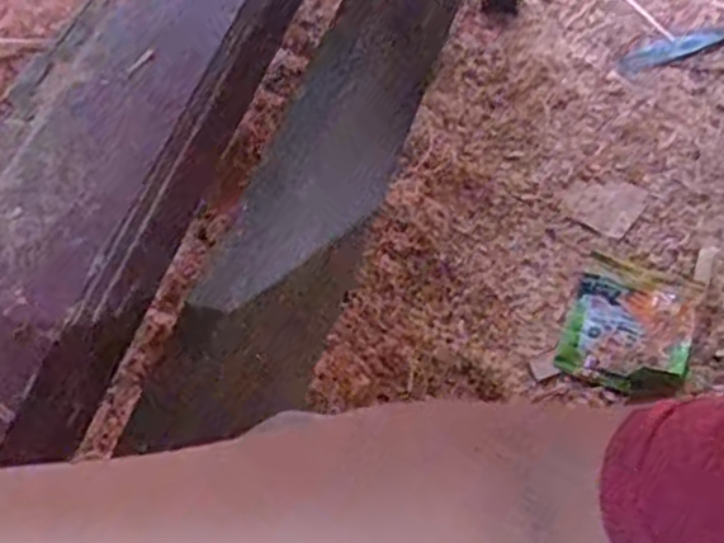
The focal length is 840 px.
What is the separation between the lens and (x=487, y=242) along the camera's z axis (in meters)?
1.101

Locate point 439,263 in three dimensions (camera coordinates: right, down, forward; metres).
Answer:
(0.099, -0.011, 1.069)

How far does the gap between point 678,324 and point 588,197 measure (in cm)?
23.0

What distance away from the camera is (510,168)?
1171 millimetres

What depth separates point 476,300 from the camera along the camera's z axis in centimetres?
105.3

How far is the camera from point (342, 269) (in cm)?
99.9

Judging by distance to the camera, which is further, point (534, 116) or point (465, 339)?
point (534, 116)

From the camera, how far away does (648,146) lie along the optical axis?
3.910 ft

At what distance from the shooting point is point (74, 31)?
0.546m

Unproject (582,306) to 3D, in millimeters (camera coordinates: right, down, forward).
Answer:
(274, 43, 1041)

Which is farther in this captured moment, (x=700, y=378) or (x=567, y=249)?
(x=567, y=249)

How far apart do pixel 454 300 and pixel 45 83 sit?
623 mm

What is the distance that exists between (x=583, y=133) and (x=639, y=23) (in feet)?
0.877

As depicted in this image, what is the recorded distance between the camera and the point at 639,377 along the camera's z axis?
0.964 m

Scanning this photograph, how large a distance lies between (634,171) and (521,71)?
0.235 metres

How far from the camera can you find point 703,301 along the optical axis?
1.037 metres

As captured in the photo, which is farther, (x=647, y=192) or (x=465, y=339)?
(x=647, y=192)

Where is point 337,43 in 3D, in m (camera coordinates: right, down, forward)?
(-0.032, -0.301, 1.111)

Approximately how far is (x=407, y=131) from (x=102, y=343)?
785 millimetres

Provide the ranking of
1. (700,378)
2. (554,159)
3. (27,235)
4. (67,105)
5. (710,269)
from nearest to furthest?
(27,235) < (67,105) < (700,378) < (710,269) < (554,159)

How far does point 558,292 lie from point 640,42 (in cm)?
49.9

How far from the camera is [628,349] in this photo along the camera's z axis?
3.278 feet

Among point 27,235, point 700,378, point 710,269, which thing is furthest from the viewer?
point 710,269
